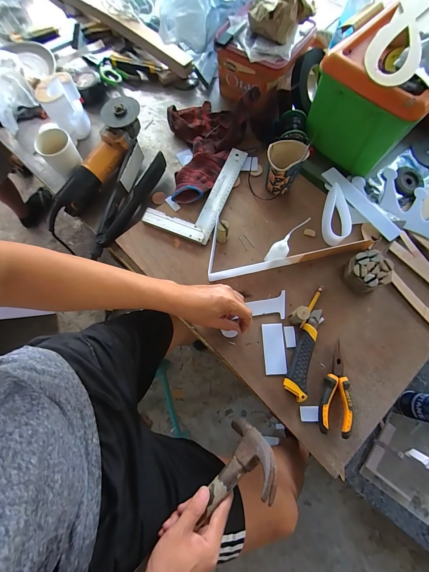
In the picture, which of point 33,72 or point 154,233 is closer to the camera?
point 154,233

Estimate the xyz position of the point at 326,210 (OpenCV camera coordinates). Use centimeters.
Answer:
(24.3, -16.3, 54.7)

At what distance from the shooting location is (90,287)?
358 millimetres

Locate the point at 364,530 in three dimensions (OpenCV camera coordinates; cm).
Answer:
(58.3, 95.0, 98.0)

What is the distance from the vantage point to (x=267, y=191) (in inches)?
22.73

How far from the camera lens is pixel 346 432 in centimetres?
41.4

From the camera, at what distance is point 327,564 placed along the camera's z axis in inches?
37.42

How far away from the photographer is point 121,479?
38.1 centimetres

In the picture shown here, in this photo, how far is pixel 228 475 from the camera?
15.24 inches

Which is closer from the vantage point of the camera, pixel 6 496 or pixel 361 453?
pixel 6 496

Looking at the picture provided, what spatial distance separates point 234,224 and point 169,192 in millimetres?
178

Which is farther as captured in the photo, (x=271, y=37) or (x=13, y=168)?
(x=13, y=168)

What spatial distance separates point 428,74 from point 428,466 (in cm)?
65.7

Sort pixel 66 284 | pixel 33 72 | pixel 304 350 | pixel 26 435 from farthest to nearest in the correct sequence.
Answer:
pixel 33 72 → pixel 304 350 → pixel 66 284 → pixel 26 435

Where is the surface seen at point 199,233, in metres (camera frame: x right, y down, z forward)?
(-0.033, -0.110, 0.536)

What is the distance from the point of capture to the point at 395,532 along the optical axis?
991mm

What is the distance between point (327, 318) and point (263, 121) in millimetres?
519

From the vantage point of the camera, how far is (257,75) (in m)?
0.60

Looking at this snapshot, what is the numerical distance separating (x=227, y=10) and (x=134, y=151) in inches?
15.19

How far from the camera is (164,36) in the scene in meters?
0.54

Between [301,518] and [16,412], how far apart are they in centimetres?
119.3

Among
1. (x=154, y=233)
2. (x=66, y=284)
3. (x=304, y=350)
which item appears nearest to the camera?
(x=66, y=284)

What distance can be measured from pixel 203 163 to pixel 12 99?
0.50m
